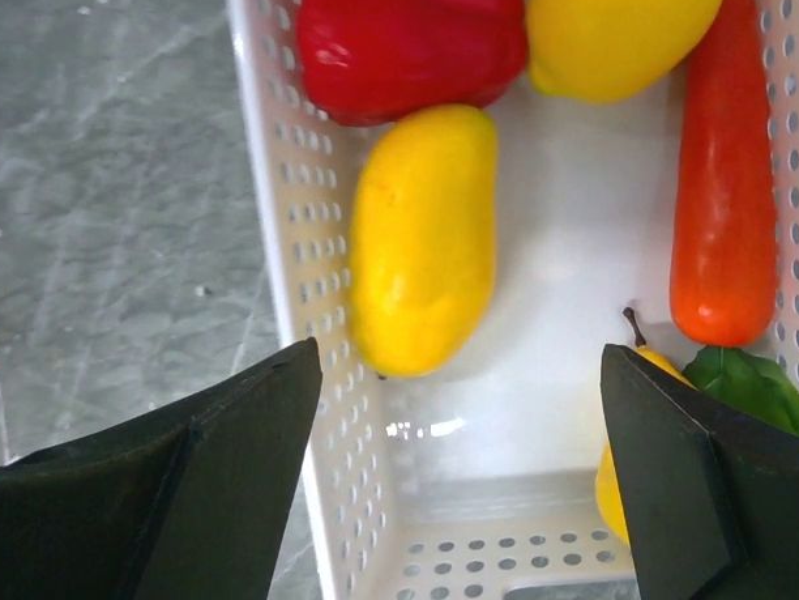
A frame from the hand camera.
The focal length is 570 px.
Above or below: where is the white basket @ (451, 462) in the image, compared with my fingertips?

below

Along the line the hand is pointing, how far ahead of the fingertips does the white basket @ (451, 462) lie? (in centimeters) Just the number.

3.5

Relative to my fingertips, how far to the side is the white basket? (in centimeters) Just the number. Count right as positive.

-1.1

